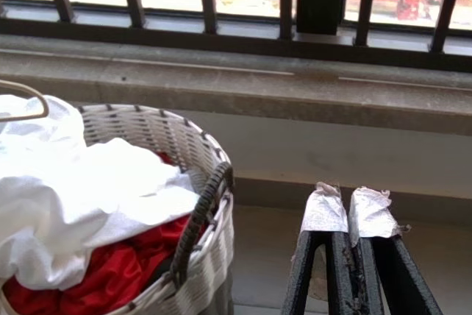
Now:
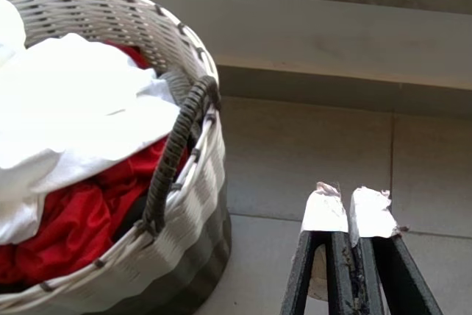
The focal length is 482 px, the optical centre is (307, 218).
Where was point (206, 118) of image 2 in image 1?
[223, 198]
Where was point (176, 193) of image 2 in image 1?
[197, 253]
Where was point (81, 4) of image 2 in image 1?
[124, 119]
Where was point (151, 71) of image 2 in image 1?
[177, 168]
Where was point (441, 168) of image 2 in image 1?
[422, 264]
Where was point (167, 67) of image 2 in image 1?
[188, 168]
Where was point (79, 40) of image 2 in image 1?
[123, 143]
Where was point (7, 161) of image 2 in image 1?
[69, 218]
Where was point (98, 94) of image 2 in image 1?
[138, 179]
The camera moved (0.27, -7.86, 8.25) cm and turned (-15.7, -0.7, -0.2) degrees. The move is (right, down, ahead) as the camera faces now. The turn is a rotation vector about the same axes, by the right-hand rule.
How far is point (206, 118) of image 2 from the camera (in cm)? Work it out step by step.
Match in image 1: (223, 198)
Lens distortion: small
Without the rotation = (223, 198) rotated by (15.7, 0.7, 0.2) degrees = (225, 61)
Disparity in y = 61 - 118 = -57 px
Pixels from centre = 61 - 218 = -157 px
Depth = (focal length * move down - pixels from centre * move ahead) / disparity = (482 * (-7.86) - (-157) * 8.25) / (-57) = (-3788.52 - (-1295.25)) / (-57) = -2493.27 / (-57) = 43.7 cm
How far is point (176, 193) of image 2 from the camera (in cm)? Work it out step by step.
Match in image 1: (197, 253)
Lens distortion: small
Without the rotation = (197, 253) rotated by (15.7, 0.7, 0.2) degrees = (201, 119)
Disparity in y = 119 - 193 = -74 px
Pixels from centre = 119 - 218 = -99 px
Depth = (focal length * move down - pixels from centre * move ahead) / disparity = (482 * (-7.86) - (-99) * 8.25) / (-74) = (-3788.52 - (-816.75)) / (-74) = -2971.77 / (-74) = 40.2 cm
